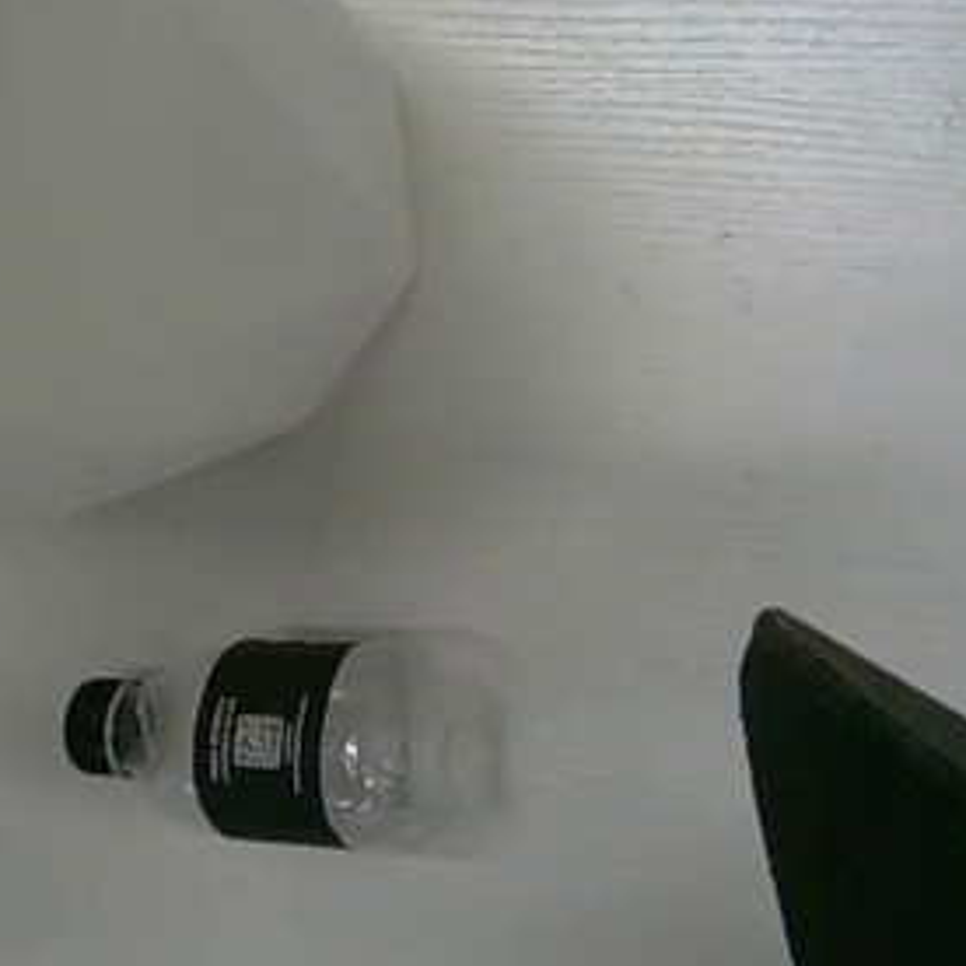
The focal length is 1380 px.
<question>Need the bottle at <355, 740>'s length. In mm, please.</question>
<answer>138 mm</answer>
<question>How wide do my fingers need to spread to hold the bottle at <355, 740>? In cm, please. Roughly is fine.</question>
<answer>6 cm</answer>
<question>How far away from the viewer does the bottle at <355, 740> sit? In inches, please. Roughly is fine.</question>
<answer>15 in</answer>
